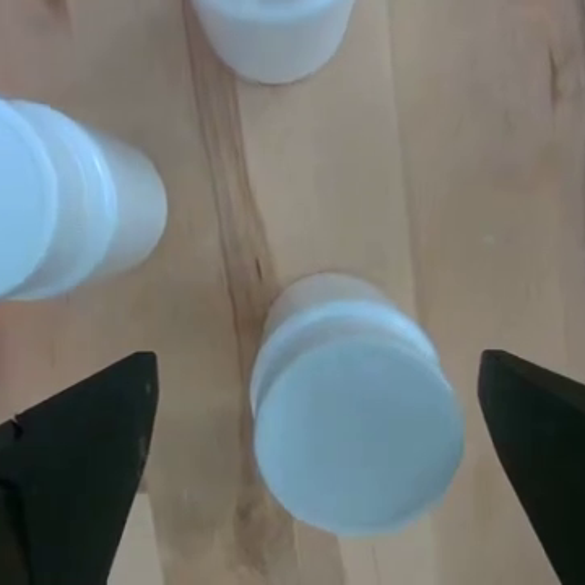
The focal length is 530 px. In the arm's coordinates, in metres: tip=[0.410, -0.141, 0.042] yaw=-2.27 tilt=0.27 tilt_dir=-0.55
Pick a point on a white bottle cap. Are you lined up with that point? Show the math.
White bottle cap: at (355, 400)
Spot straight below the gripper: (332, 377)
Offset right in the image ≈ 0.003 m
Offset up in the image ≈ 0.001 m
Image right, in the arm's axes = (cos(yaw), sin(yaw)) = (cos(-2.27), sin(-2.27)) = (-0.644, -0.765)
Image up, in the arm's axes = (-sin(yaw), cos(yaw)) = (0.765, -0.644)
Move = offset right × image right + offset up × image up = 0.003 × (-0.644, -0.765) + 0.001 × (0.765, -0.644) = (-0.001, -0.003) m
Goal = tip + move = (0.410, -0.141) + (-0.001, -0.003) = (0.409, -0.144) m
Distance to move = √((-0.001)² + (-0.003)²) = 0.003 m
Lined up (within 0.02 m)? 0.003 < 0.02, so yes
